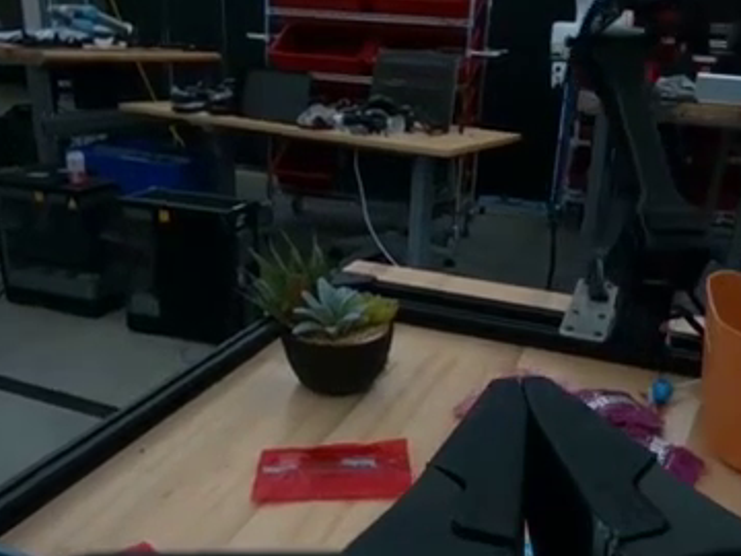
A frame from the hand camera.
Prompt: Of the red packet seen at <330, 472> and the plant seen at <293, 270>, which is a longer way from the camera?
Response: The plant

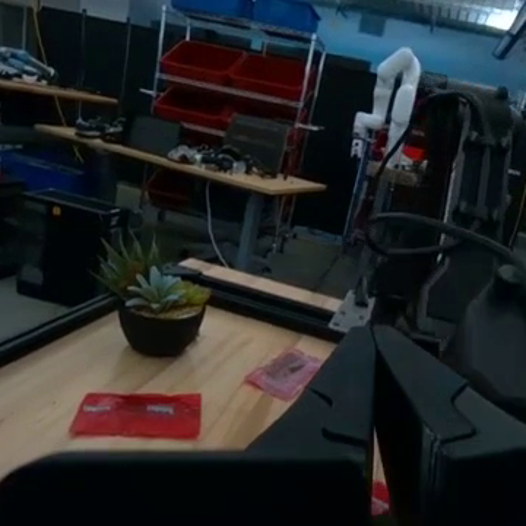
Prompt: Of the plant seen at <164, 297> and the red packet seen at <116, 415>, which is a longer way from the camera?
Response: The plant

